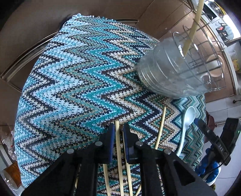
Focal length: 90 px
point-to-point distance the spot at (60, 35)–the spot at (122, 173) (centimeters): 27.3
the wooden chopstick at pixel (118, 144) z distance from camera (centimeters): 12.3
the spot at (111, 137) distance to camera (centimeters): 8.9
measured depth of the zigzag cloth at pixel (72, 84) (centimeters): 11.7
nearer the camera, the spot at (135, 36) or the spot at (122, 173): spot at (122, 173)
nearest pick (the spot at (94, 49), the spot at (60, 84)): spot at (60, 84)
distance from camera to the spot at (60, 35) (centimeters): 11.9
camera depth of the spot at (110, 70) (centimeters): 14.2
